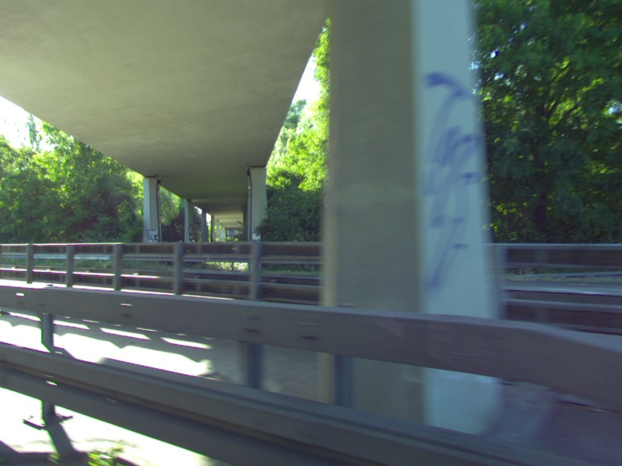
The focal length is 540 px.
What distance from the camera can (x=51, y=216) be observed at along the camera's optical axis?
37.8m

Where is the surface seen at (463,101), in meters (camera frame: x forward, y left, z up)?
(3.57, -0.93, 0.79)

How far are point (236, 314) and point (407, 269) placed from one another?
5.75 m

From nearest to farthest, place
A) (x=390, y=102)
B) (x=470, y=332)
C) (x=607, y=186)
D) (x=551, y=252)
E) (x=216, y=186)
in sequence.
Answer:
(x=390, y=102) < (x=470, y=332) < (x=607, y=186) < (x=551, y=252) < (x=216, y=186)

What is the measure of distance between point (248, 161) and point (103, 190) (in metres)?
16.4

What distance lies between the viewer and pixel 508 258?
21807 millimetres

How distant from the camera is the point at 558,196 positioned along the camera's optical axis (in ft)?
80.6

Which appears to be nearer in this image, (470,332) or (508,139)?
(470,332)

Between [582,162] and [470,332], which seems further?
[582,162]

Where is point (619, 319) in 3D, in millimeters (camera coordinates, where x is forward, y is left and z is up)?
(4554, -2319, -644)

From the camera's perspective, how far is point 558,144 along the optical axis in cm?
2176

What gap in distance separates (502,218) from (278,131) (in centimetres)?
1149

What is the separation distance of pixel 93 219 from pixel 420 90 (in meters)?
39.6

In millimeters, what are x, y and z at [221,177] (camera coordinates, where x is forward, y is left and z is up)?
(38343, 6487, 3834)

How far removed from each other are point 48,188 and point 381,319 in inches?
1497

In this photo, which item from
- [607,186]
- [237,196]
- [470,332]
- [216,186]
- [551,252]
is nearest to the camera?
[470,332]

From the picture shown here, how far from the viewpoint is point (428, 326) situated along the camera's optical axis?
7.56 m

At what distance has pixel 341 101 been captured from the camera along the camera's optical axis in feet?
12.8

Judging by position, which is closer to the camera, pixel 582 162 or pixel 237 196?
pixel 582 162

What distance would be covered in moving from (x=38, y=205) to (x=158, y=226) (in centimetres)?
1274

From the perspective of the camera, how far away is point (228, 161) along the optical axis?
29.6 m

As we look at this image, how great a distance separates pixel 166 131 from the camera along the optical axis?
65.7 feet

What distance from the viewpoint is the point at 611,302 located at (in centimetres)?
456
